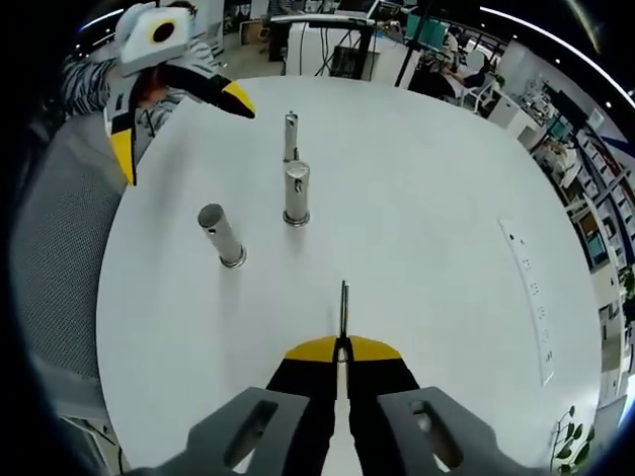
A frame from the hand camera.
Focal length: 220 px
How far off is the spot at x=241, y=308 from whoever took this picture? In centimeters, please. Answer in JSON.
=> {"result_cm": 16.5}
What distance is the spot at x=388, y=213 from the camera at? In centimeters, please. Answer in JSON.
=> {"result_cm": 22.8}
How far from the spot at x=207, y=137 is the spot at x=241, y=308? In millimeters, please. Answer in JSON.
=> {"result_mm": 258}
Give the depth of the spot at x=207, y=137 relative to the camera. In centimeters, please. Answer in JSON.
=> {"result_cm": 27.0}
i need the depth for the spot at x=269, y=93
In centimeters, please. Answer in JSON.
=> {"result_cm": 35.2}
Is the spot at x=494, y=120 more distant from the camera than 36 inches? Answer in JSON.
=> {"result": true}
